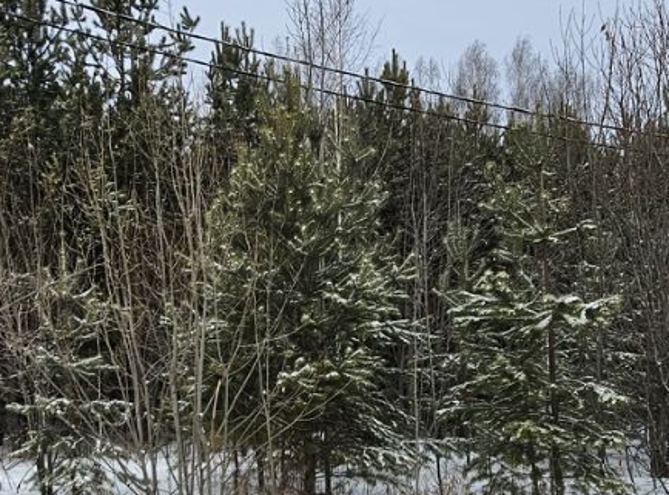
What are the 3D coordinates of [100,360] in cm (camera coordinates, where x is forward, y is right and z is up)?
(1101, -295, -142)

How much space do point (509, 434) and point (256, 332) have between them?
3.08m

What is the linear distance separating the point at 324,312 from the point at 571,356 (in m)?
3.03

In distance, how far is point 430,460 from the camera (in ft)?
47.1

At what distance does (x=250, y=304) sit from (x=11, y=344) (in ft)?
9.17

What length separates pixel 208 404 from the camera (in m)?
9.84

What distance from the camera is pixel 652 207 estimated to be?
11.6 metres

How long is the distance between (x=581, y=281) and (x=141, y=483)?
6.60 metres

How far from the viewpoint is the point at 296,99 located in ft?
41.0

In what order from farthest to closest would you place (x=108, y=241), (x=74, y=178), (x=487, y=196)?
(x=487, y=196) > (x=74, y=178) > (x=108, y=241)

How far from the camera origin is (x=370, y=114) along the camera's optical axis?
61.4ft

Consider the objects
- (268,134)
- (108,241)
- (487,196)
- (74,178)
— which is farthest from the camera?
(487,196)

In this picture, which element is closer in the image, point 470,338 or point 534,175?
point 470,338

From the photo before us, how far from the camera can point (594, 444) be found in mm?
10070

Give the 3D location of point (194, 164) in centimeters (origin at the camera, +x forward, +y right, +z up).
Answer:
(912, -148, 88)

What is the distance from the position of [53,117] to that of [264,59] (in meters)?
6.25

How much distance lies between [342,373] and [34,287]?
3.91 m

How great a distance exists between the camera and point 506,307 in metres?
10.1

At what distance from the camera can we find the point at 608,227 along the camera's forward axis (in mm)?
12109

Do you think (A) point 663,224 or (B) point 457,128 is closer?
(A) point 663,224

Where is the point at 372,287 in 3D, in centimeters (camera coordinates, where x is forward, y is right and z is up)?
(1116, 47, -50)

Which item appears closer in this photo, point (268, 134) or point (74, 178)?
point (268, 134)

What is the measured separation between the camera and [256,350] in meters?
9.97
